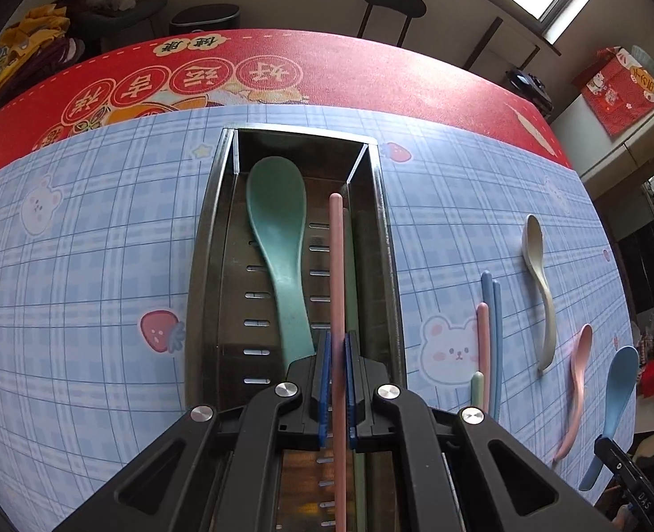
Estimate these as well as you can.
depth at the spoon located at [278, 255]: 5.9 inches
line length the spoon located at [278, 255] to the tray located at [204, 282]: 2.0 inches
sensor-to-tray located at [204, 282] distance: 4.3 inches
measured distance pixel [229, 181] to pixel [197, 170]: 1.7 inches
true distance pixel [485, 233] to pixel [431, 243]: 2.7 inches
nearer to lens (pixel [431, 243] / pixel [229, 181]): pixel [229, 181]
